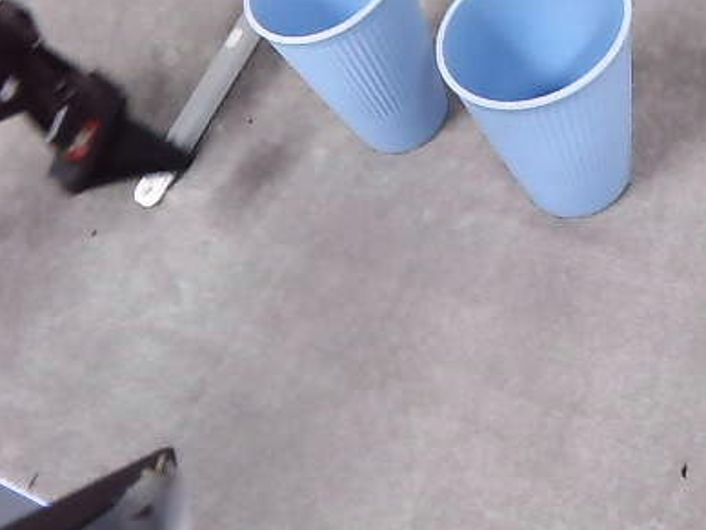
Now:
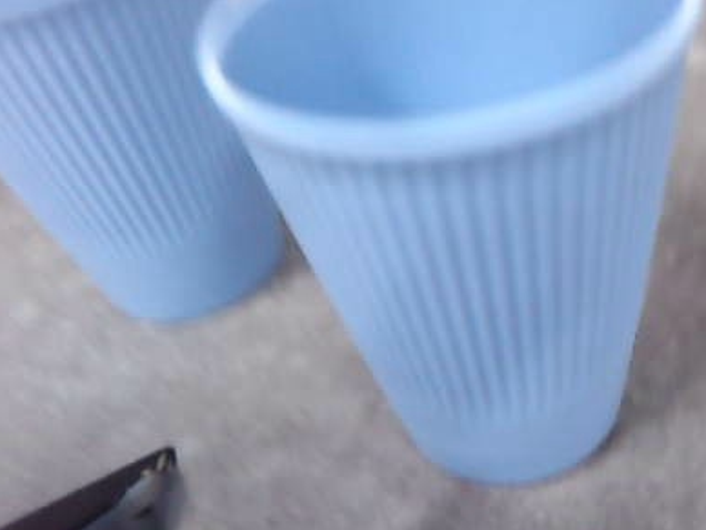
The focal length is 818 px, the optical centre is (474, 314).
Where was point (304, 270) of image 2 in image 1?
[463, 114]
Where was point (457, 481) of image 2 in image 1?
[556, 217]
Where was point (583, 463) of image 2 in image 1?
[612, 203]
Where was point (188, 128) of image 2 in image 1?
[407, 63]
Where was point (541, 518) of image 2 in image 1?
[595, 229]
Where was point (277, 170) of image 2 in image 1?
[477, 116]
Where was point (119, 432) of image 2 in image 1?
[393, 211]
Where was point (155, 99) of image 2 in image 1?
[394, 55]
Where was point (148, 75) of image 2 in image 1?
[391, 46]
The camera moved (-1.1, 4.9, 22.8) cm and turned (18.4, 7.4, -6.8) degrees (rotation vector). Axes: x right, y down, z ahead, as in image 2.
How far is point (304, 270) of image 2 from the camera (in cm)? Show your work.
In image 1: (463, 114)
Lens distortion: small
With the camera's turn undone = (463, 114) rotated by (-18.4, -7.4, 6.8) degrees = (366, 374)
Parallax in y = 374 - 270 = 104 px
Pixels from centre = 374 - 314 = 60 px
Depth = (focal length × move down - pixels from centre × move ahead) / parallax = (818 × 4.9 - 60 × 22.8) / 104 = (4008.2 - 1368) / 104 = 2640.2 / 104 = 25.4 cm
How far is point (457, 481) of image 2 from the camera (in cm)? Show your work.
In image 1: (556, 217)
Lens distortion: small
With the camera's turn undone = (556, 217) rotated by (-18.4, -7.4, 6.8) degrees = (445, 486)
Parallax in x = 445 - 457 = -12 px
Pixels from centre = 445 - 474 = -29 px
Depth = (focal length × move right - pixels from centre × move ahead) / parallax = (818 × (-1.1) - (-29) × 22.8) / (-12) = (-899.8 - (-661.2)) / (-12) = -238.6 / (-12) = 19.9 cm
